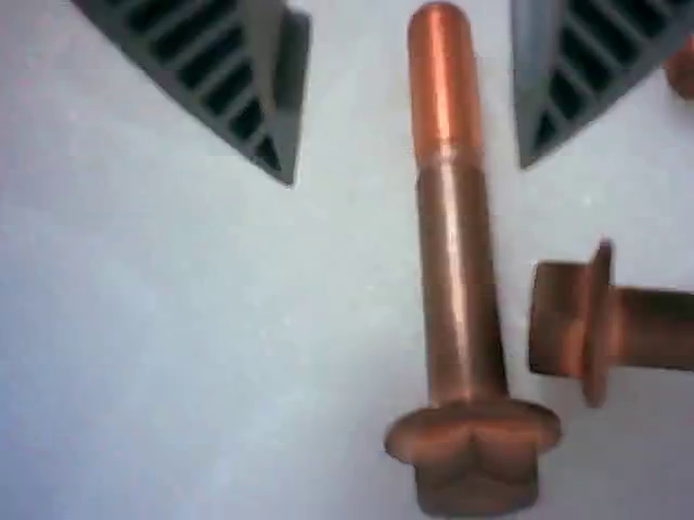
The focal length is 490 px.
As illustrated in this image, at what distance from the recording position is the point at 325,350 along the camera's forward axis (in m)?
0.166

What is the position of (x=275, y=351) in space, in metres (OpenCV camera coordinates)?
(-0.020, 0.033, 0.166)

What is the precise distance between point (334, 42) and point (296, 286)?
7.2 cm

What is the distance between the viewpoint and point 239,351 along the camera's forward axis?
0.166 metres

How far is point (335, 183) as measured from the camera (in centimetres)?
14.3

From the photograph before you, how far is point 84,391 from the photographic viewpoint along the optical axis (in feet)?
0.557

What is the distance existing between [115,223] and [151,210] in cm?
1.2

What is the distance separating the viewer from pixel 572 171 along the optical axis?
141mm

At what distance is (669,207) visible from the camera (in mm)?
145

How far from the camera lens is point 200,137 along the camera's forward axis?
0.136 m

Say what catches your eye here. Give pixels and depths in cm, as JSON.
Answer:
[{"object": "white sheet", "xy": [162, 359], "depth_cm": 16.6}]

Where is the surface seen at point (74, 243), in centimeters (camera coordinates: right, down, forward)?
(-7.8, -0.3, 14.8)

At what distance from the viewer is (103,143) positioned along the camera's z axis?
13.6 centimetres

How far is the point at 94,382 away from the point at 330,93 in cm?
12.4

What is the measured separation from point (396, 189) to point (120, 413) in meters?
0.123
